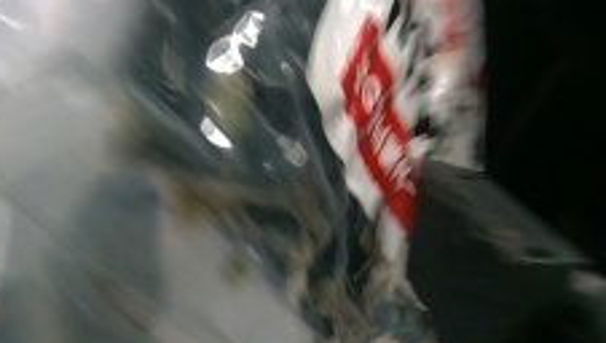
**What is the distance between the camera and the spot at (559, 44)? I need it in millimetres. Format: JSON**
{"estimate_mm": 361}

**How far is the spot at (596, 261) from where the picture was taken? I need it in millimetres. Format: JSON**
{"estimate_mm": 359}

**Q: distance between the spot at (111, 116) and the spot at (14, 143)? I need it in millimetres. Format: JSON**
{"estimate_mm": 37}

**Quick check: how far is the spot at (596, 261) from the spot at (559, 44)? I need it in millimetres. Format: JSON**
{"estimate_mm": 128}

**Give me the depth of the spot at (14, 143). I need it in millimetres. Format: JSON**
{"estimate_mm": 205}

